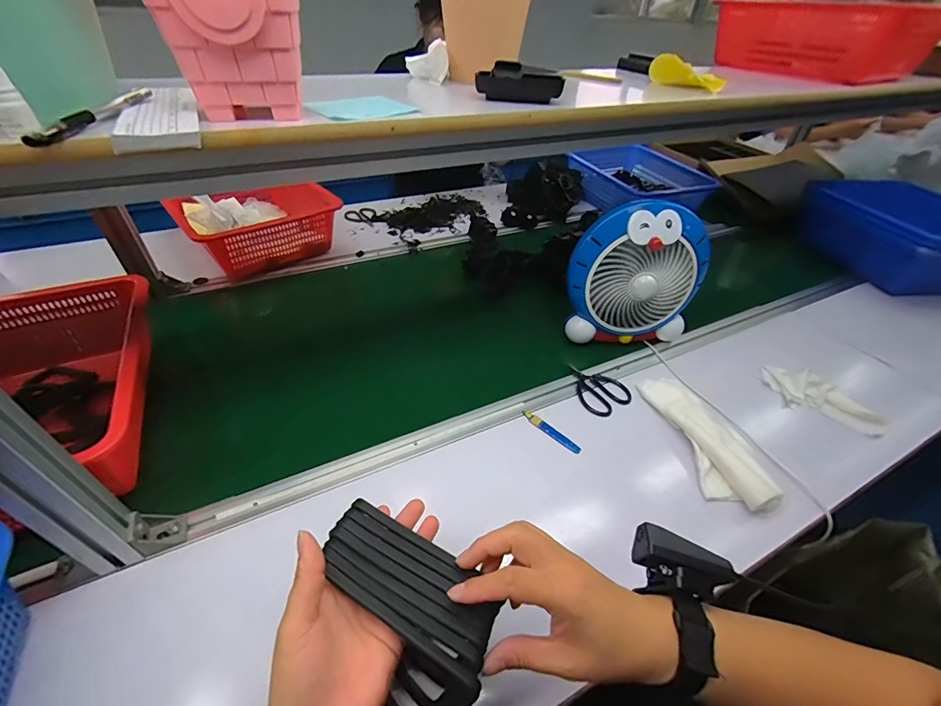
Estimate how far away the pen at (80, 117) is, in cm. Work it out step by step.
Edge pixels: (25, 145), (149, 88)
Physical span across the view ≈ 11.9 cm
Span in pixels = √((149 − 25)² + (145 − 88)²) = 136 px
Focal length ≈ 410 px
Depth = focal length × physical span ÷ span in pixels = 410 × 11.9 ÷ 136 = 35.9 cm
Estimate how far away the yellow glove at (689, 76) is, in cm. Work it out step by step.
Edge pixels: (648, 68), (726, 81)
Physical span across the view ≈ 13.0 cm
Span in pixels = √((726 − 648)² + (81 − 68)²) = 79 px
Depth = focal length × physical span ÷ span in pixels = 410 × 13.0 ÷ 79 = 67.5 cm
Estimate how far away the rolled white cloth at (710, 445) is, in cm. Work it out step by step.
Edge pixels: (654, 379), (757, 511)
Physical span across the view ≈ 24.0 cm
Span in pixels = √((757 − 654)² + (511 − 379)²) = 167 px
Depth = focal length × physical span ÷ span in pixels = 410 × 24.0 ÷ 167 = 58.9 cm
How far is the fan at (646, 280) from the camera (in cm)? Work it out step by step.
Edge pixels: (566, 271), (708, 271)
Physical span across the view ≈ 24.8 cm
Span in pixels = 708 − 566 = 142 px
Depth = focal length × physical span ÷ span in pixels = 410 × 24.8 ÷ 142 = 71.6 cm
